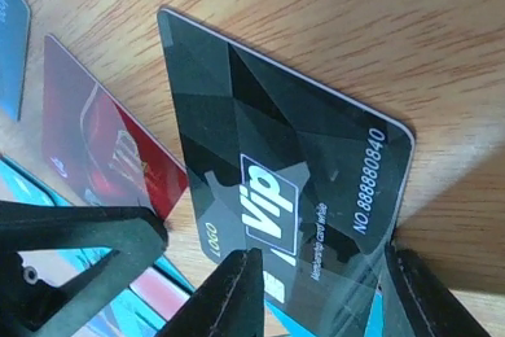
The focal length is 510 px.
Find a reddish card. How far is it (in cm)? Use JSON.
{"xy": [97, 147], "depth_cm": 15.6}
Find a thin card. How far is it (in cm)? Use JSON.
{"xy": [299, 169], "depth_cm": 9.7}
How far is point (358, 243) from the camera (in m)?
0.099
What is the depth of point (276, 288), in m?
0.135
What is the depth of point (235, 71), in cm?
9.2
